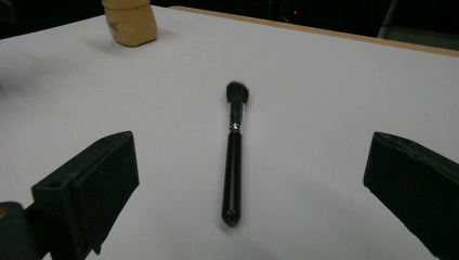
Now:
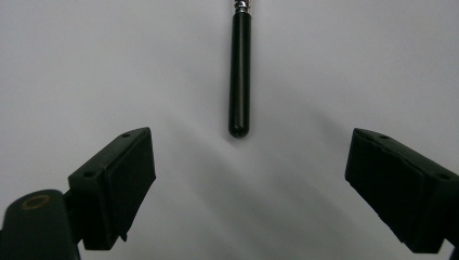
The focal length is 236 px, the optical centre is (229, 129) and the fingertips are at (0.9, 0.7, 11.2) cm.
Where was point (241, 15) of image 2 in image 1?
[234, 134]
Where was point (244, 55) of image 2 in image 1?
[235, 158]
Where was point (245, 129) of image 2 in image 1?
[236, 215]
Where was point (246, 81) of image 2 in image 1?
[237, 176]
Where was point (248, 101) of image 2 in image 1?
[239, 191]
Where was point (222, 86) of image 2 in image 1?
[217, 186]
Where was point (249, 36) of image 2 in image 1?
[241, 147]
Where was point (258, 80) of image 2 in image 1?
[249, 179]
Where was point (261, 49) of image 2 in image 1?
[251, 157]
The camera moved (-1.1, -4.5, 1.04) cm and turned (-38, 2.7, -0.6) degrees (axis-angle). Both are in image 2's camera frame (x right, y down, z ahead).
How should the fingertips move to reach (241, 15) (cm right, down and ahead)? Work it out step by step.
Match in image 1: (234, 134)
Lens distortion: small
Corrected for the turn = (234, 134) rotated by (38, -2.7, 0.6) degrees = (223, -48)
Disparity in y = -48 - 15 = -63 px
Pixels from centre = -48 - 129 = -177 px
Depth = (focal length * move down - pixels from centre * move ahead) / disparity = (236 * (-4.5) - (-177) * 1.04) / (-63) = (-1062 - (-184.08)) / (-63) = -877.92 / (-63) = 13.9 cm
Right of the camera = (x - centre x) * depth / focal length = (241 - 229) * 13.9 / 236 = 0.7 cm
Down from the camera = (y - centre y) * depth / focal length = (15 - 129) * 13.9 / 236 = -6.7 cm
Offset = (right, down, depth) - fingertips = (0.7, -6.7, 13.9) - (0.9, 0.7, 11.2) = (-0.2, -7.4, 2.7) cm
Between the fingers? no
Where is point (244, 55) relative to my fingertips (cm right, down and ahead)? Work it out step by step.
Match in image 1: (235, 158)
Lens distortion: small
Corrected for the turn = (235, 158) rotated by (38, -2.7, 0.6) degrees = (224, -13)
Disparity in y = -13 - 55 = -68 px
Pixels from centre = -13 - 129 = -142 px
Depth = (focal length * move down - pixels from centre * move ahead) / disparity = (236 * (-4.5) - (-142) * 1.04) / (-68) = (-1062 - (-147.68)) / (-68) = -914.32 / (-68) = 13.4 cm
Right of the camera = (x - centre x) * depth / focal length = (244 - 229) * 13.4 / 236 = 0.9 cm
Down from the camera = (y - centre y) * depth / focal length = (55 - 129) * 13.4 / 236 = -4.2 cm
Offset = (right, down, depth) - fingertips = (0.9, -4.2, 13.4) - (0.9, 0.7, 11.2) = (0.0, -4.9, 2.2) cm
Between the fingers? no
